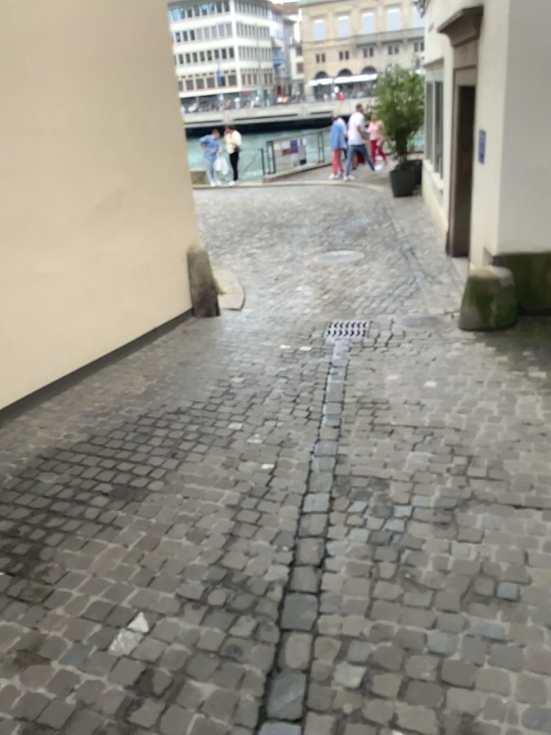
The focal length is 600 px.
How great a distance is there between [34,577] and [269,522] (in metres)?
0.99

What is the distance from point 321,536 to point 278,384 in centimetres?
174

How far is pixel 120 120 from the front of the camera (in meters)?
4.79

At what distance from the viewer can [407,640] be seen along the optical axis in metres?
1.98

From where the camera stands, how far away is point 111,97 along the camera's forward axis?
465 centimetres

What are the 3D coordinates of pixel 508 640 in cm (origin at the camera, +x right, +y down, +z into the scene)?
(75, 90, 192)

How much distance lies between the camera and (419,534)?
2.51 metres

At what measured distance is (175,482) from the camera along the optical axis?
10.0 feet

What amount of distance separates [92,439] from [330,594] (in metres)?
1.88

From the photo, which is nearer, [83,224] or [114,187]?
[83,224]

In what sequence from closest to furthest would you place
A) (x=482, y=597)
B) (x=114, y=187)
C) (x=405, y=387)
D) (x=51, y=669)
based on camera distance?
1. (x=51, y=669)
2. (x=482, y=597)
3. (x=405, y=387)
4. (x=114, y=187)

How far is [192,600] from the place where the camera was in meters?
2.24

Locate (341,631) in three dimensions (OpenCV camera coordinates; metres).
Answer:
(0.23, 0.93, 2.05)

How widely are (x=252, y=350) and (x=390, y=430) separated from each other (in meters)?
1.76

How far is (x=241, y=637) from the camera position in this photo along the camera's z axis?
2064 millimetres

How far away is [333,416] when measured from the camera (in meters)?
3.68

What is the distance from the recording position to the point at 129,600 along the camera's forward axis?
7.37ft

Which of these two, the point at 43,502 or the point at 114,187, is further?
the point at 114,187

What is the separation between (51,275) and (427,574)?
10.2ft

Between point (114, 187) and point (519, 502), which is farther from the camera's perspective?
point (114, 187)

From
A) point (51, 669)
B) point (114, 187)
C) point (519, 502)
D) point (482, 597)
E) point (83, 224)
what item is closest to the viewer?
point (51, 669)

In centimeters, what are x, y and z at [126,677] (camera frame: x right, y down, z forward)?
(-47, 101, 192)

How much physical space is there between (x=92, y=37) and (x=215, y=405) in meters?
2.80
